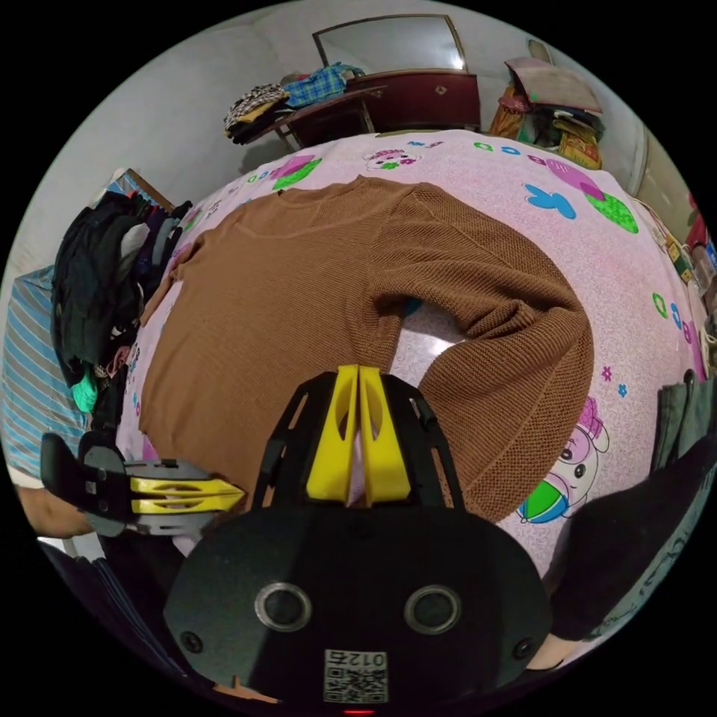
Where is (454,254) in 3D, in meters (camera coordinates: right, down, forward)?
(0.092, -0.104, 0.168)

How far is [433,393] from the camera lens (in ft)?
0.475

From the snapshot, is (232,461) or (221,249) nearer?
(232,461)

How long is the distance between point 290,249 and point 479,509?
1.087 ft

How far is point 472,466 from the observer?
4.84 inches

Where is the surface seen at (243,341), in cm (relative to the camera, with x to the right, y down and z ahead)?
(-13.1, -2.8, 22.4)

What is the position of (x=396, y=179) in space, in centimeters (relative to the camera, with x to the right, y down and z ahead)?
(6.1, -27.7, 23.8)

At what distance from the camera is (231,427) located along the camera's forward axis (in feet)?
0.649

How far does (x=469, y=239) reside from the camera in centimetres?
16.8

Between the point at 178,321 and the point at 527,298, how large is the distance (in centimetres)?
49.9

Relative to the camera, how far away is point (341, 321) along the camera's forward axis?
187 millimetres

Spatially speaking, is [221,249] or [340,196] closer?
[340,196]

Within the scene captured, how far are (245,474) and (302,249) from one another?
0.265 metres

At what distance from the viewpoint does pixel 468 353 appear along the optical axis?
13.0cm

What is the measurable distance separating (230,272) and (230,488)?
0.303 metres

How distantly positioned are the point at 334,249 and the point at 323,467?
22.5 centimetres

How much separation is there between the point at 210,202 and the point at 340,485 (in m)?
1.020

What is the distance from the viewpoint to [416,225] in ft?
0.622

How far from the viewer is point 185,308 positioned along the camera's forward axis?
304 mm

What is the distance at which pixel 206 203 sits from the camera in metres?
0.590

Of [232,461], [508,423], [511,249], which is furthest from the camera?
[232,461]

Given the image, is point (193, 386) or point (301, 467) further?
point (193, 386)

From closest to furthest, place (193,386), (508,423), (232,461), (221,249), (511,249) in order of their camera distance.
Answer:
(508,423) < (511,249) < (232,461) < (193,386) < (221,249)
